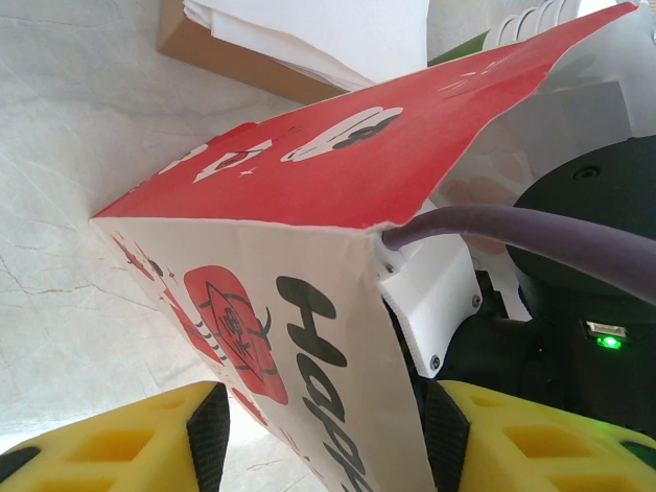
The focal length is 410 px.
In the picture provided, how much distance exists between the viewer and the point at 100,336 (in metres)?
0.266

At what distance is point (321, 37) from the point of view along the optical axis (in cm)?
28.5

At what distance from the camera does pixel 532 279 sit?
9.1 cm

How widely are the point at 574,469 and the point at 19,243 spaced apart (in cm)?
28.4

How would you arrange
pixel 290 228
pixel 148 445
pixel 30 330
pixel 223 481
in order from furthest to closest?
pixel 223 481
pixel 30 330
pixel 290 228
pixel 148 445

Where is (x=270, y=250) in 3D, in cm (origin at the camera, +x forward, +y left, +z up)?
(9.5, 1.3, -0.1)

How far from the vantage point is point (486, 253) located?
17.9 centimetres

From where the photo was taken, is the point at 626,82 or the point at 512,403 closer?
the point at 512,403

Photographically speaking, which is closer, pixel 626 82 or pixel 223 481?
pixel 626 82

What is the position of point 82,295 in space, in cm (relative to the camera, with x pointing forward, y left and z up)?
(25.9, 15.8, -3.1)

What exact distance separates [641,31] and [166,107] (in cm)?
26.9

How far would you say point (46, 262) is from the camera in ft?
0.809

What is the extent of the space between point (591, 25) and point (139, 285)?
0.899 feet

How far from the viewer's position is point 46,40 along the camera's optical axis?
242 millimetres

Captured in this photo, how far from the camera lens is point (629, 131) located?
0.124m

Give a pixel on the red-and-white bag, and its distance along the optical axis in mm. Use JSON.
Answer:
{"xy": [309, 183], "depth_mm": 102}

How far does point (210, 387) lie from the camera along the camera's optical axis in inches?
3.30

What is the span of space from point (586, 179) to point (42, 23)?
29.7 centimetres
